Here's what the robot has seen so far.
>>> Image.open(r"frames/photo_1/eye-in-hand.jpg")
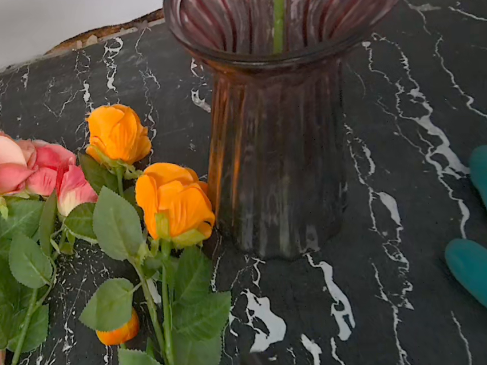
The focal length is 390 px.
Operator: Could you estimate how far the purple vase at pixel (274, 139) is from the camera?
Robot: 22.7 cm
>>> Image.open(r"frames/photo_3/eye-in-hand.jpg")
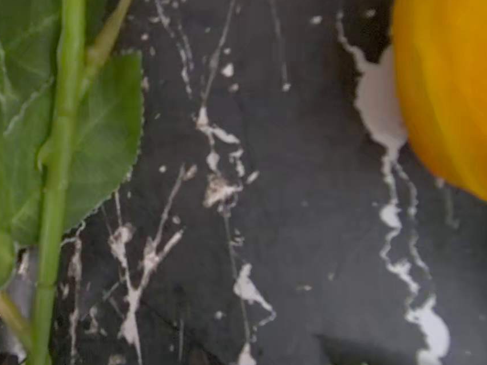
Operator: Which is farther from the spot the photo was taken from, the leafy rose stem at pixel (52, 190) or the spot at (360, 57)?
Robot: the spot at (360, 57)
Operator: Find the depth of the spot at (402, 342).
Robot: 11.2 cm
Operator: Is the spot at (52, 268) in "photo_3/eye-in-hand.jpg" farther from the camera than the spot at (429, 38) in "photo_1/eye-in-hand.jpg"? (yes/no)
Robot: no
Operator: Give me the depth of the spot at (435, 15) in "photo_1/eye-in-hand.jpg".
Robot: 45.0 cm
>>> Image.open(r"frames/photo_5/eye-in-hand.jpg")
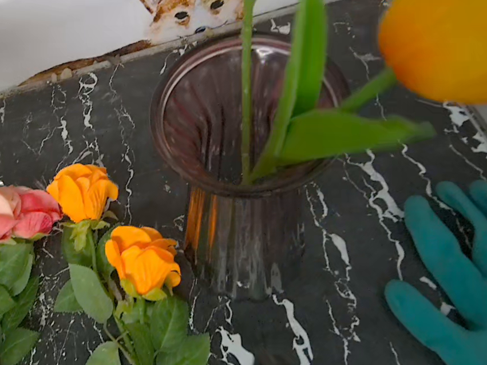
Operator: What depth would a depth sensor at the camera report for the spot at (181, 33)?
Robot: 54.2 cm
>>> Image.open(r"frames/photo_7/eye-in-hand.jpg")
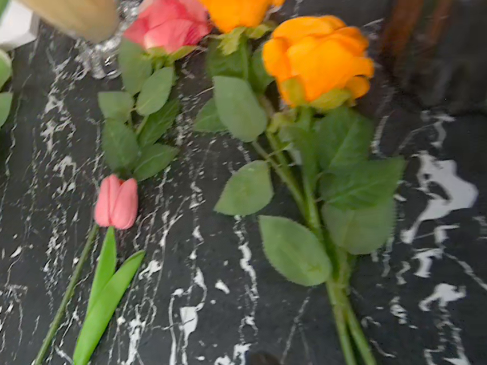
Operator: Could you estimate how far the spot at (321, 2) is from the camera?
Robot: 36.5 cm
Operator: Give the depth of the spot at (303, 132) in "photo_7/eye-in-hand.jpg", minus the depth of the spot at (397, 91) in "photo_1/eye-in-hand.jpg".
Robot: -10.6 cm
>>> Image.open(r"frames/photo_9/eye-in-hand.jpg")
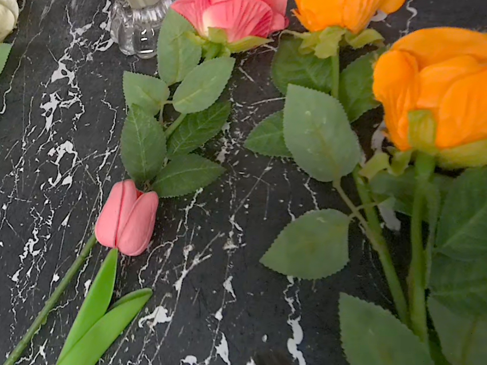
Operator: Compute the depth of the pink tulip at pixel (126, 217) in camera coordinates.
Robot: 23.8 cm
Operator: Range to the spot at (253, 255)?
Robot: 25.9 cm
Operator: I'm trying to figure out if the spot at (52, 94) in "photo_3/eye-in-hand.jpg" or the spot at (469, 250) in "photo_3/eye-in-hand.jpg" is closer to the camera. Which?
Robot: the spot at (52, 94) in "photo_3/eye-in-hand.jpg"
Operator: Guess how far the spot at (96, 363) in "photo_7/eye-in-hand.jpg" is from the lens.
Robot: 31.7 cm
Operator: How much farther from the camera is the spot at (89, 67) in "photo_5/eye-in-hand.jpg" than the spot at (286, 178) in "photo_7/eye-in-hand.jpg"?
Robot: 19.4 cm
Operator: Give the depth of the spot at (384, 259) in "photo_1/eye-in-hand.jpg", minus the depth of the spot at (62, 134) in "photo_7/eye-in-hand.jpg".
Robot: -6.0 cm
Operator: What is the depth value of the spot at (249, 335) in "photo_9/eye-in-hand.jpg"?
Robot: 24.2 cm
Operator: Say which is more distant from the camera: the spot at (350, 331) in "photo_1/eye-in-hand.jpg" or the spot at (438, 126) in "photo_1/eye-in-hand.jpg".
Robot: the spot at (438, 126) in "photo_1/eye-in-hand.jpg"
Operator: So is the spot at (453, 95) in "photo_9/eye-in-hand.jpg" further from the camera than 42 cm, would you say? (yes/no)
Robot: no
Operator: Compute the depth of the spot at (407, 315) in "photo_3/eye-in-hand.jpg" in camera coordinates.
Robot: 11.1 cm
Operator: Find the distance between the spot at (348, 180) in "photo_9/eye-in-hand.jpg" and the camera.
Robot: 27.2 cm
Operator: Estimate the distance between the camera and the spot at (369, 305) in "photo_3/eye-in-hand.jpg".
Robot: 10.9 cm
